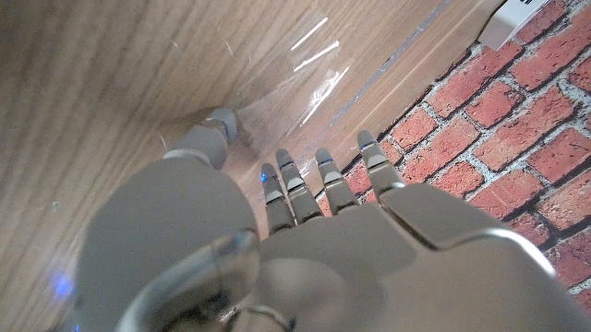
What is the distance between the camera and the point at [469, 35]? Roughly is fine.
15in.
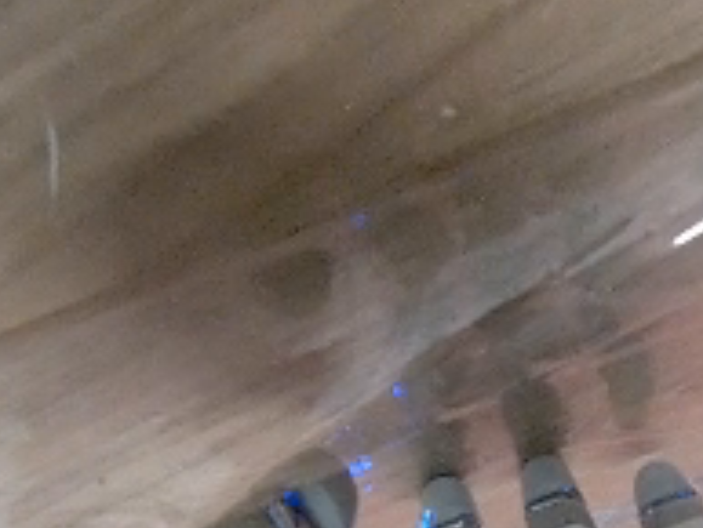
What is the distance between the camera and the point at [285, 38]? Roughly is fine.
4in.
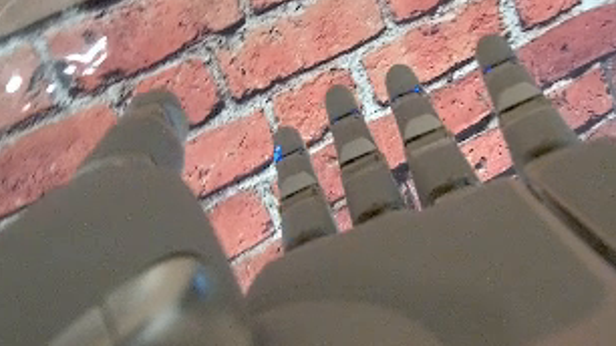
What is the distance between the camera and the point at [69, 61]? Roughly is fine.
17in.
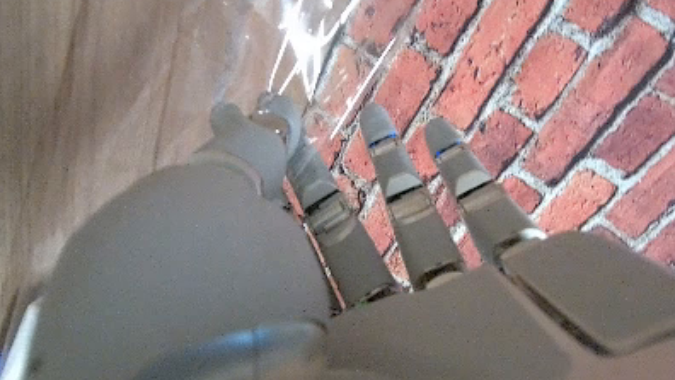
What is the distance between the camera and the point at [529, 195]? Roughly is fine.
20in.
